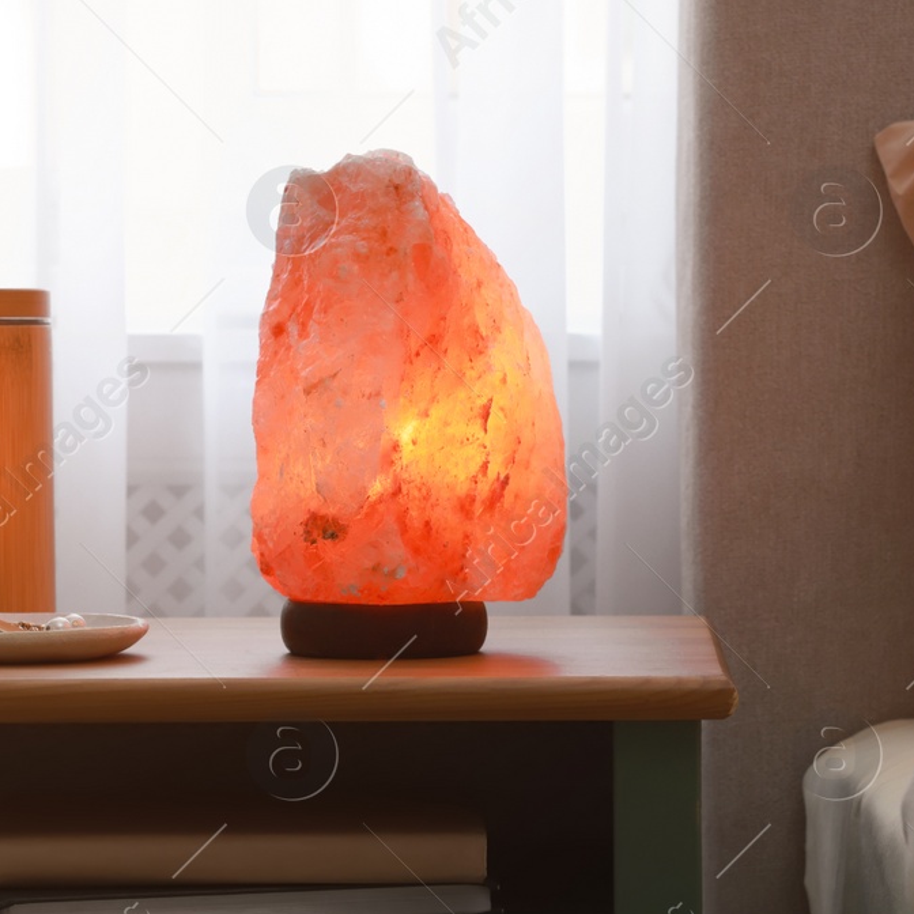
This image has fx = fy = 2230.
Prompt: Between the book on shelf located at (226, 907) and the small ceramic dish located at (19, 642), how far is it? A rough figure will do. Write numbers in words.
Response: Fourteen centimetres

Prompt: Does a 9 centimetres opening suffice to grasp the himalayan salt lamp across its width? (Y/N)
Response: N

Prompt: The length of the himalayan salt lamp is what? A rough figure will do. Write numbers in words.
Response: Twenty-one centimetres

Prompt: I'd like the distance from the camera to the stacked book located at (226, 871). A rough figure will do. Write numbers in words.
Response: Ninety-one centimetres

